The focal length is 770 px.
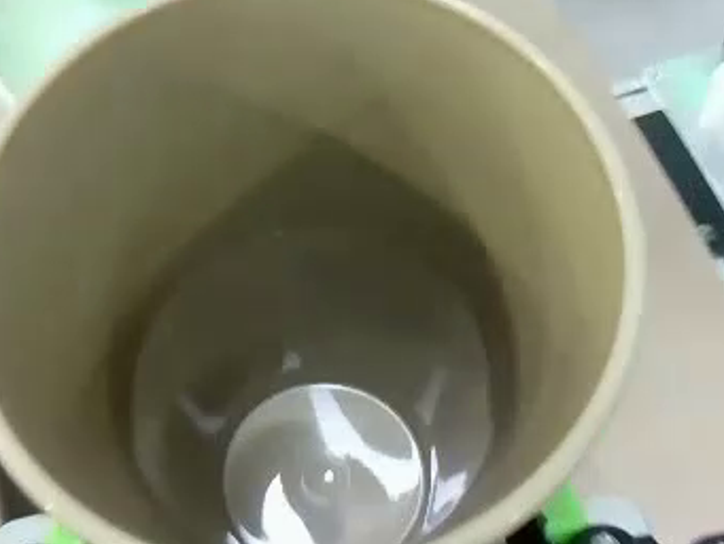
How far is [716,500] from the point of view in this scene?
389 millimetres

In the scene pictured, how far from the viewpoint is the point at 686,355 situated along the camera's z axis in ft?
1.408

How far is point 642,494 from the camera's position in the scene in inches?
15.61

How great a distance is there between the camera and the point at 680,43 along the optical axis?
5.620 feet

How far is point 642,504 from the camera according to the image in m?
0.394

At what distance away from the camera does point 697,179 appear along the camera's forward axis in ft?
2.104

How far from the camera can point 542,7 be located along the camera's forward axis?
0.561m

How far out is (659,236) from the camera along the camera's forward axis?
0.464 meters
